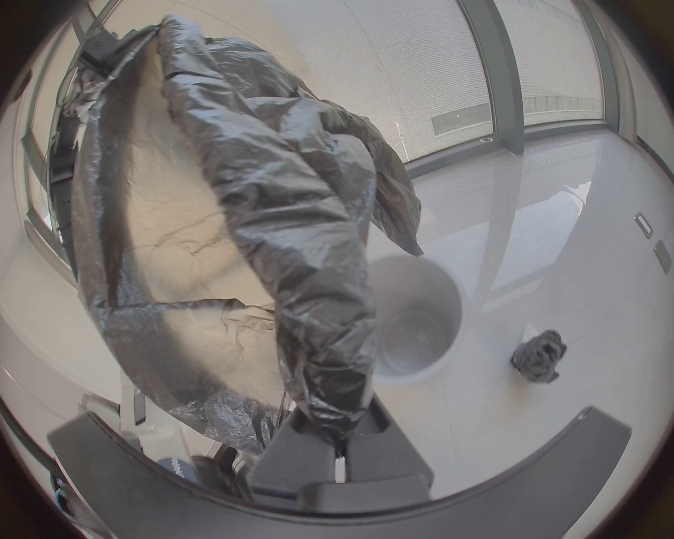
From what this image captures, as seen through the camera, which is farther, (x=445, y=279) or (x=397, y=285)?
(x=397, y=285)

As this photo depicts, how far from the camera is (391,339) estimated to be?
0.46m

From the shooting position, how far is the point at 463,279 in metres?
0.46

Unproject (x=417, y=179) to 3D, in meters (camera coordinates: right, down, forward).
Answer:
(0.404, -0.455, 0.814)

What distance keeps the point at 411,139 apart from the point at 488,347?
0.93 m

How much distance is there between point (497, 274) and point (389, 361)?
39.0cm

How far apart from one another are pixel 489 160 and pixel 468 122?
0.22 m

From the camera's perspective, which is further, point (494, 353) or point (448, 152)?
point (448, 152)

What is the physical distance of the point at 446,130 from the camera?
683mm

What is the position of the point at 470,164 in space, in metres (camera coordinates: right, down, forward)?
(0.662, -0.526, 0.693)

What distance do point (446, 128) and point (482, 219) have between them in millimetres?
556

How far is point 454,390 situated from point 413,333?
0.18 meters

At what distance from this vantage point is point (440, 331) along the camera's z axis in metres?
0.40

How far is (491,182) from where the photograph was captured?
57.7 centimetres

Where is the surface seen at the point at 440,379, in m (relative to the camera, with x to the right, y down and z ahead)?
(0.246, 0.263, 0.358)

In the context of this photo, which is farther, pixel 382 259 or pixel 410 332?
pixel 410 332

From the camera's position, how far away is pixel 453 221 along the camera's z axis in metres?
0.58

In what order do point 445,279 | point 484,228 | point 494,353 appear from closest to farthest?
1. point 445,279
2. point 494,353
3. point 484,228

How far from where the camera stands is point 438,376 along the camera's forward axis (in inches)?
14.37

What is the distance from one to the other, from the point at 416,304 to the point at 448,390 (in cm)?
22.7

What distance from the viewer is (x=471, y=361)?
1.124 feet

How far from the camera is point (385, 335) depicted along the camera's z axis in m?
0.48

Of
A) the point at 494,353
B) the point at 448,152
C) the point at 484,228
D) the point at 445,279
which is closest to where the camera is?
the point at 445,279
